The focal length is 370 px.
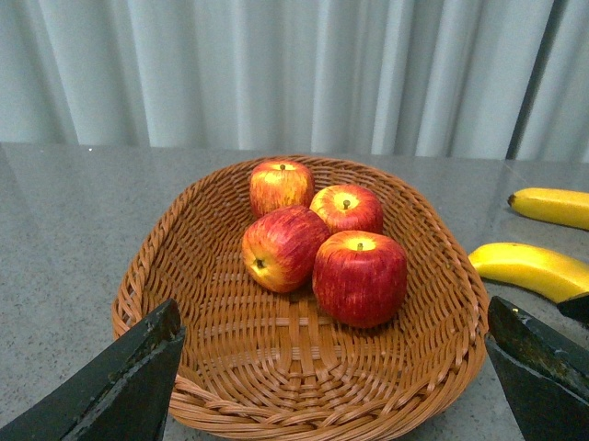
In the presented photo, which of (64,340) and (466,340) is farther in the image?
(64,340)

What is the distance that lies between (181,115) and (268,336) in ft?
1.71

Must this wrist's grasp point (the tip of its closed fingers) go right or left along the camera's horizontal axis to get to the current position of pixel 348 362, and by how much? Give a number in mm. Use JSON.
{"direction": "right", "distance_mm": 28}

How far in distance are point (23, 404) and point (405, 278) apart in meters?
0.26

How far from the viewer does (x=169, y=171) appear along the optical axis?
58.4cm

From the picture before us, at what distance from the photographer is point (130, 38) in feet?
2.03

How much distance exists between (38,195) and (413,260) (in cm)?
50.5

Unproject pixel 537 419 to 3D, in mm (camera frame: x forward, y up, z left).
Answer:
(81, -43, -54)

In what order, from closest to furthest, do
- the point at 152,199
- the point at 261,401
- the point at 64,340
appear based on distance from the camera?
1. the point at 261,401
2. the point at 64,340
3. the point at 152,199

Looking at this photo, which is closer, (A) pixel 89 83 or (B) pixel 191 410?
(B) pixel 191 410

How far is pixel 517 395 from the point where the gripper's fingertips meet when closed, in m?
0.05

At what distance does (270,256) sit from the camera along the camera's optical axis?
286 millimetres

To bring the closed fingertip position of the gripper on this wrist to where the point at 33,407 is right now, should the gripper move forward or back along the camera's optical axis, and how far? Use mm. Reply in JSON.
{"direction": "back", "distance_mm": 41}

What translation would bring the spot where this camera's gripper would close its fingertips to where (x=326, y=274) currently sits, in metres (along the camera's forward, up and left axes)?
(0.153, -0.012, -0.013)

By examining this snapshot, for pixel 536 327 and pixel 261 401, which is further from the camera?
pixel 261 401

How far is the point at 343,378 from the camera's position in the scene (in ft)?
0.79

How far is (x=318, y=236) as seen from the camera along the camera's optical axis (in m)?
0.29

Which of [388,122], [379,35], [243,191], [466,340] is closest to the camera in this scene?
[466,340]

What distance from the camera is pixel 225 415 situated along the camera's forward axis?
0.16m

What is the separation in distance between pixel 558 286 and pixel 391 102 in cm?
40.8

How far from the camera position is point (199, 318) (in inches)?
11.17

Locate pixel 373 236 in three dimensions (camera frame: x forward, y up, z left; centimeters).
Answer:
(27.6, -0.8, -5.9)

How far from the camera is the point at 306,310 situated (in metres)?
0.30

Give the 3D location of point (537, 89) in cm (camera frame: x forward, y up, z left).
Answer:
(60.6, 22.8, -40.5)

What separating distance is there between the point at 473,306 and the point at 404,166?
0.44m

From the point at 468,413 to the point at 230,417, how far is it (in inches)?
6.20

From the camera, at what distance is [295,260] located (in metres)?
0.28
